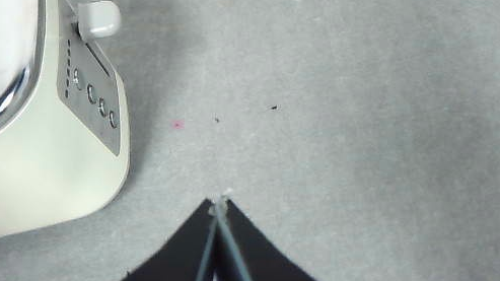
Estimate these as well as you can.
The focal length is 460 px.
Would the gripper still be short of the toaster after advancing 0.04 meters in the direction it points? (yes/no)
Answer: Yes.
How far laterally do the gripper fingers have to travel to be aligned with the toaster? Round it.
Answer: 0.11 meters left.
